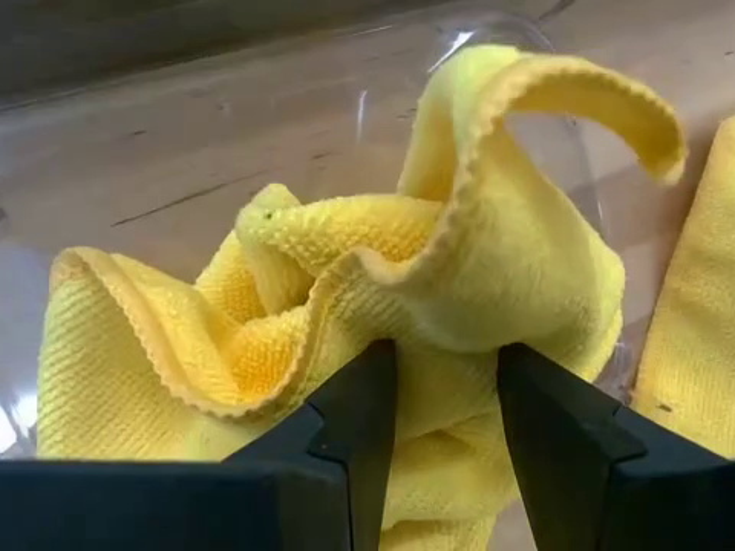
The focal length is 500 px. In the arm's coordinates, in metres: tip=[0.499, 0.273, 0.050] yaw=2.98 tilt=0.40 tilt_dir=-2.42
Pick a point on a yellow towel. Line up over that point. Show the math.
Yellow towel: pixel (420, 276)
Where the gripper would land: (453, 366)
Error right in the image ~ -0.012 m
Error up in the image ~ 0.020 m
Image right, in the arm's axes = (cos(yaw), sin(yaw)) = (cos(2.98), sin(2.98)) = (-0.987, 0.161)
Image up, in the arm's axes = (-sin(yaw), cos(yaw)) = (-0.161, -0.987)
Move = error right * image right + error up * image up = -0.012 * (-0.987, 0.161) + 0.020 * (-0.161, -0.987) = (0.009, -0.022) m
Target = tip + move = (0.499, 0.273) + (0.009, -0.022) = (0.508, 0.251) m
Distance to move = sqrt(0.009**2 + (-0.022)**2) = 0.024 m
Lined up already (within 0.02 m)? 0.024 >= 0.02, so no
